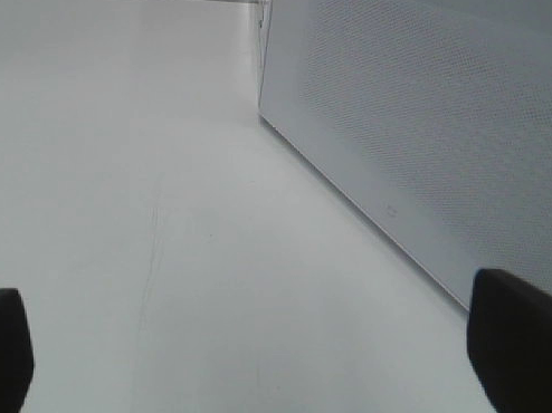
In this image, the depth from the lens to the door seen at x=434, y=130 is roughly 38.7 centimeters.
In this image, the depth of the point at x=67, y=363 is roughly 38.0 centimeters.
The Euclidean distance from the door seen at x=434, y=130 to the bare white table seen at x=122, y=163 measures 27.8 centimeters.
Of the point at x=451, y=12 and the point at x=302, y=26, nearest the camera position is the point at x=451, y=12.
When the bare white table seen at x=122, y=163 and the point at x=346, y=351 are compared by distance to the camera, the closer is the point at x=346, y=351.
